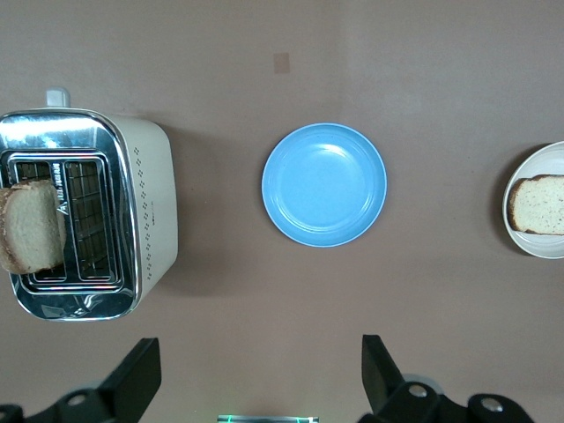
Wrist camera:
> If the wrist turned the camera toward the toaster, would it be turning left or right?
Left
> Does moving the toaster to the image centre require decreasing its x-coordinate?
No
